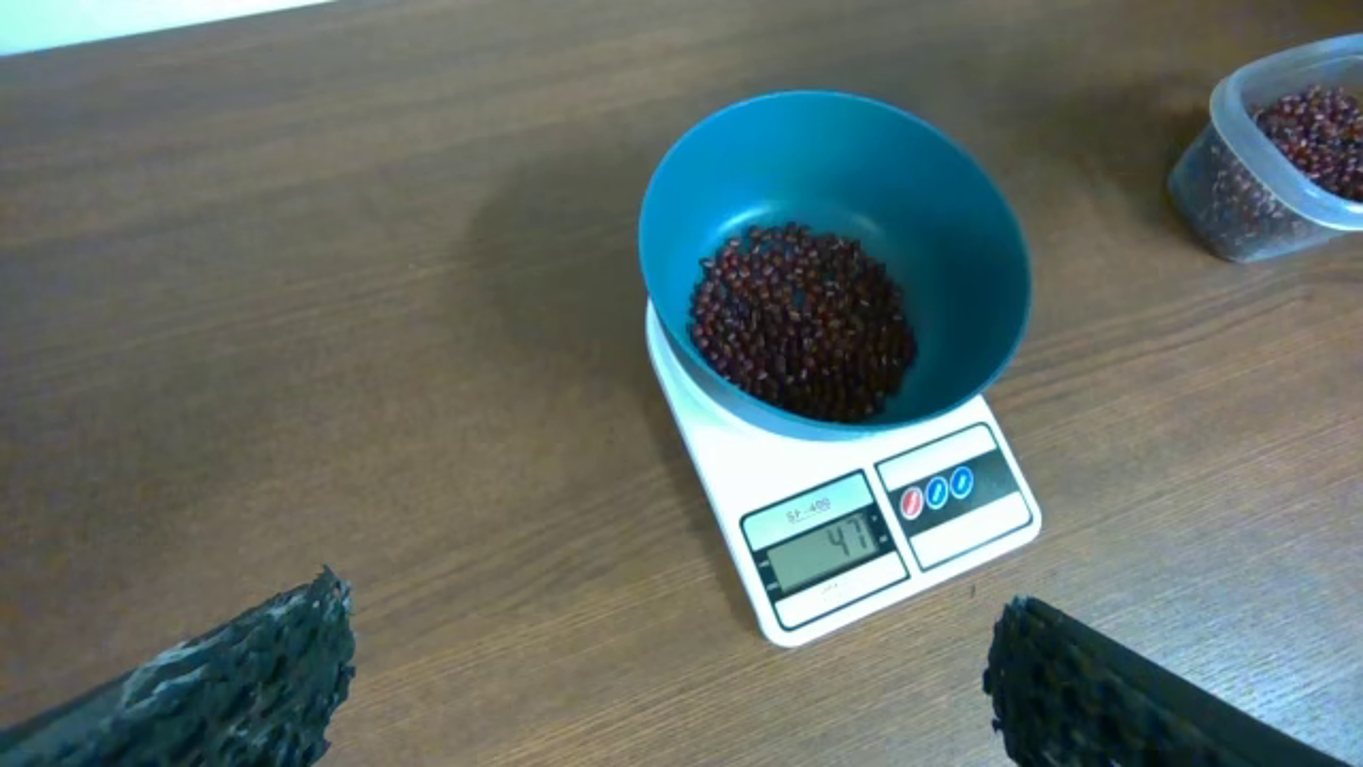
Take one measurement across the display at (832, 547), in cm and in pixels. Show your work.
Physical span ≈ 4.9 cm
Edge pixels: (776, 571), (868, 532)
Apparent span = √((868 - 776)² + (571 - 532)²) = 100 px
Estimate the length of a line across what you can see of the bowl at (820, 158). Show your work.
Physical span ≈ 16.0 cm
Edge pixels: (834, 92), (834, 431)
Apparent span = 431 - 92 = 339 px
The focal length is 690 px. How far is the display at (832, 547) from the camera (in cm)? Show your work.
Depth = focal length × physical span / apparent span = 690 × 4.9 / 100 = 33.8 cm
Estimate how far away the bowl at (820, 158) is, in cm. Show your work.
Depth = focal length × physical span / apparent span = 690 × 16.0 / 339 = 32.6 cm
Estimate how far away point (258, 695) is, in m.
0.075
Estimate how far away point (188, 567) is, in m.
0.314
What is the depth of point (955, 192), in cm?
32.8
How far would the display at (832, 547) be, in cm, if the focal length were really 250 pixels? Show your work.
Depth = focal length × physical span / apparent span = 250 × 4.9 / 100 = 12.2 cm
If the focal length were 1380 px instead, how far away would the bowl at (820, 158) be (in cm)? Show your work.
Depth = focal length × physical span / apparent span = 1380 × 16.0 / 339 = 65.1 cm
